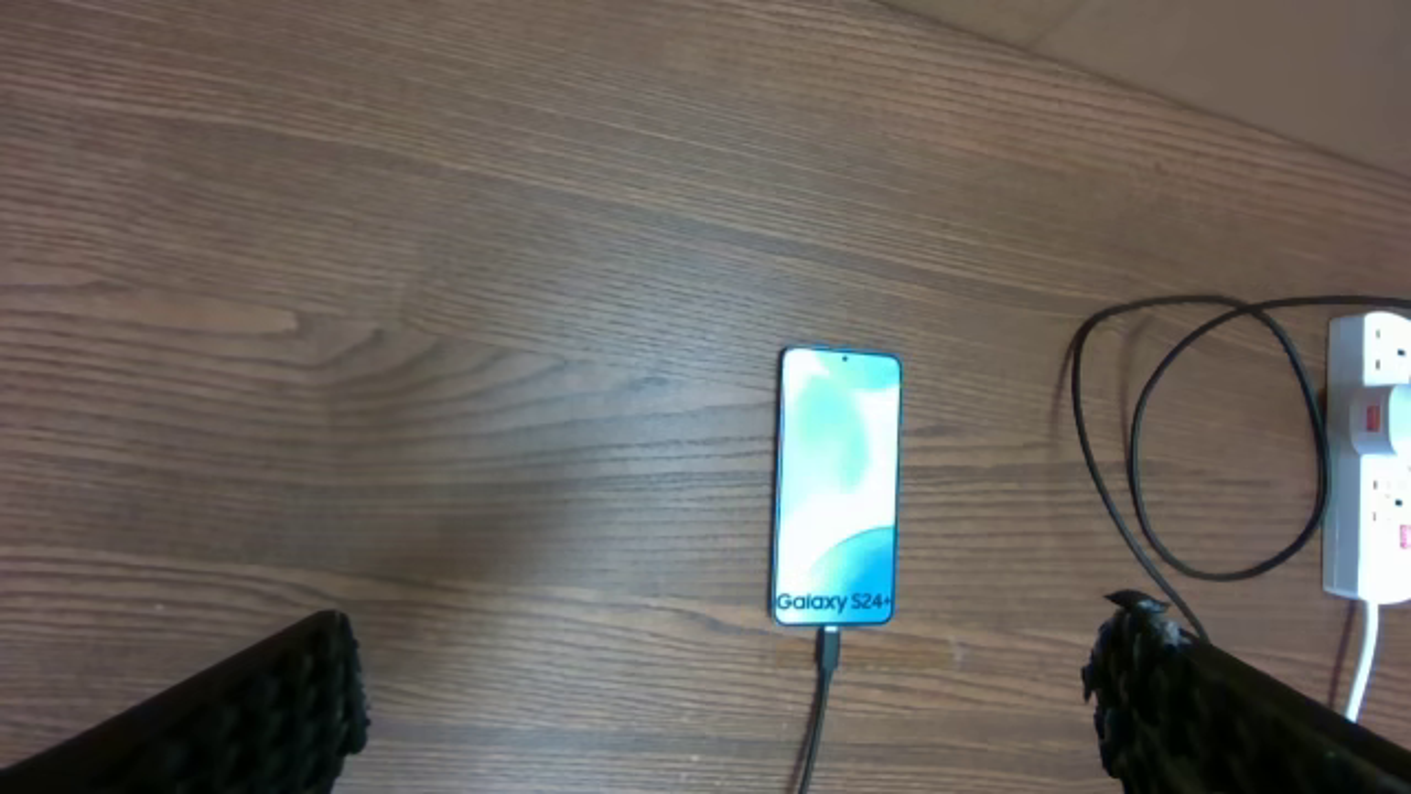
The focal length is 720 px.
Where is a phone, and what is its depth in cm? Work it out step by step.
Position in the image: (838, 486)
Opposite edges: (832, 626), (840, 350)
Size in the image = √((840 - 832)² + (626 - 350)²) = 276 px
Real size ≈ 15.7 cm
Depth = focal length × real size / size in the image = 720 × 15.7 / 276 = 41.0 cm
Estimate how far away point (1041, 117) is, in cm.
47.5
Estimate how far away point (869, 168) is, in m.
0.438
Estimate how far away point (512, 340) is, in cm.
37.7
